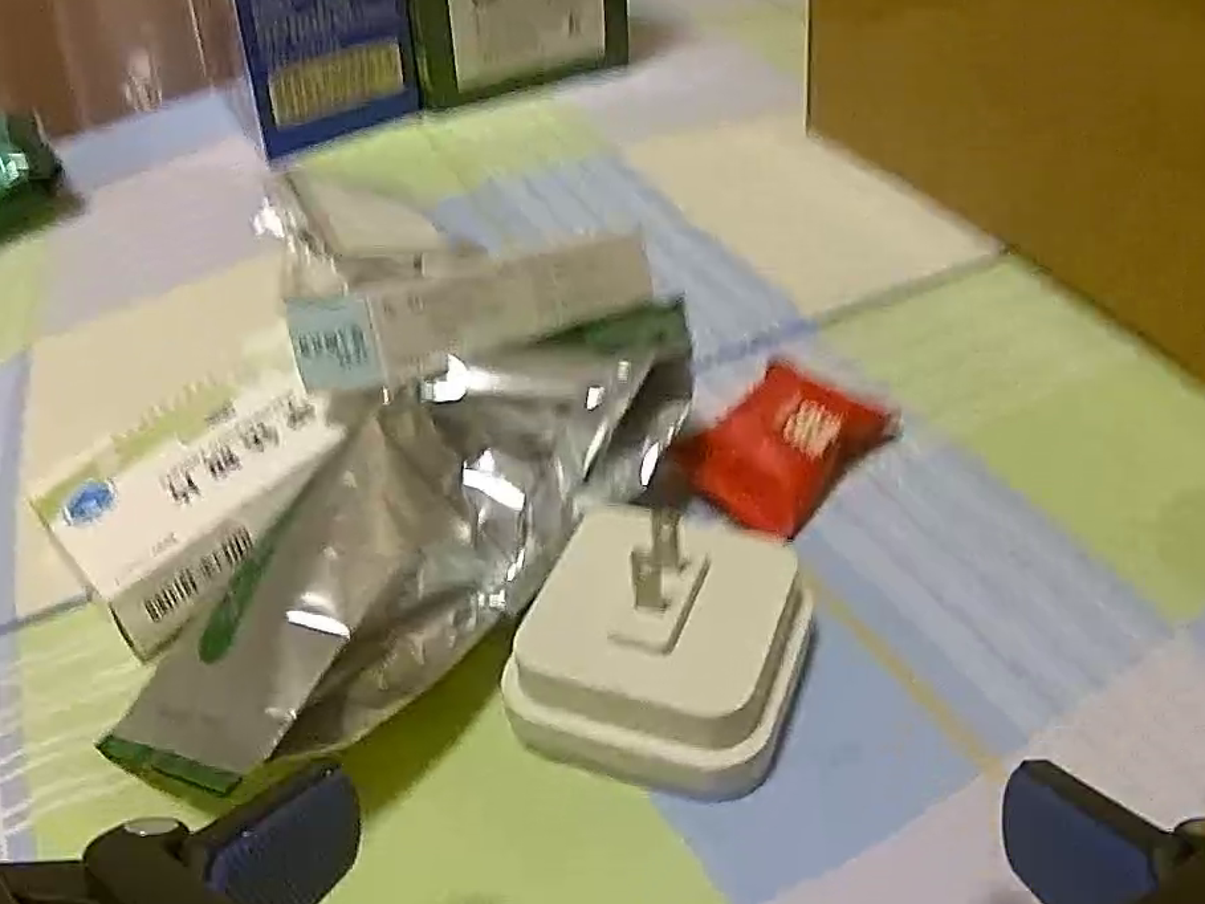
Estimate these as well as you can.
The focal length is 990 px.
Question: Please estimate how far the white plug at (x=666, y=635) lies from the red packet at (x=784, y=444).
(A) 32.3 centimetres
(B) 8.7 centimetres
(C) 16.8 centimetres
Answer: B

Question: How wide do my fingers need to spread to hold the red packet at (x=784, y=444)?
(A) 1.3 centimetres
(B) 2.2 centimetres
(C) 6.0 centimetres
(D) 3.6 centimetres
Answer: D

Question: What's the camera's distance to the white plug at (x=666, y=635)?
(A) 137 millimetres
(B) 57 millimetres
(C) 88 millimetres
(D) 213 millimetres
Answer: D

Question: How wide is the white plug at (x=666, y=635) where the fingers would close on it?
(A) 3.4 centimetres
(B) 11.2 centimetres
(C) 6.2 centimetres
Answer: C

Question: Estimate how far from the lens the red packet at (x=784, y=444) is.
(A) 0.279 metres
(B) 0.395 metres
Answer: A

